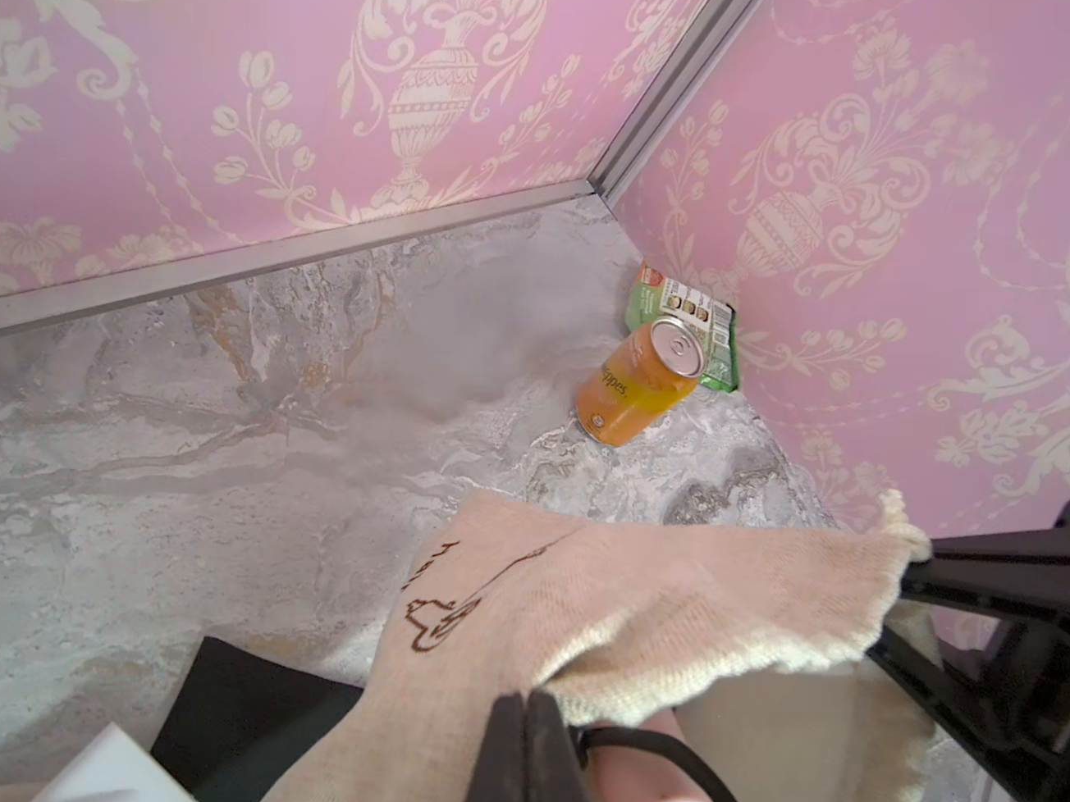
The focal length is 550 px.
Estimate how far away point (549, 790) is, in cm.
7.1
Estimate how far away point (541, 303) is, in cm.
56.1
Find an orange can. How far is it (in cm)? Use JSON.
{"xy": [650, 373], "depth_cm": 42.9}
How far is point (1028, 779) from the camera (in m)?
0.153
